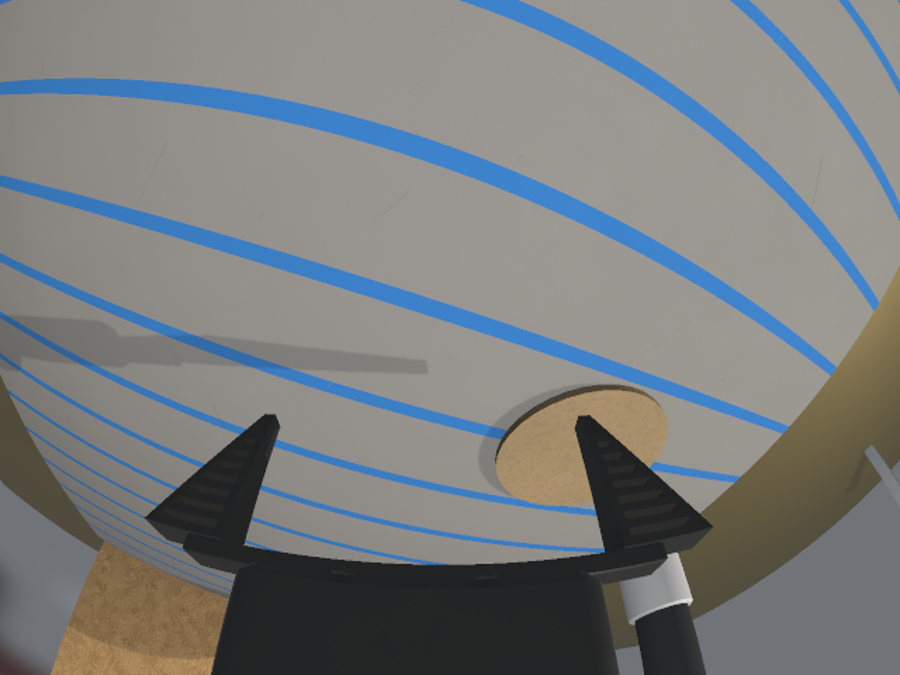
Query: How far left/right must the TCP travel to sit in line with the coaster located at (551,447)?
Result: 2.3 inches to the right
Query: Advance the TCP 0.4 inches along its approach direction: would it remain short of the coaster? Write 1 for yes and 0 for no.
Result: 1
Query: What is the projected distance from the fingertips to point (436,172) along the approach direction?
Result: 1.2 inches
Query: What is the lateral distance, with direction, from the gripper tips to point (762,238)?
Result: 5.4 inches to the right
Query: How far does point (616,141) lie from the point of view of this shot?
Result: 4.1 inches
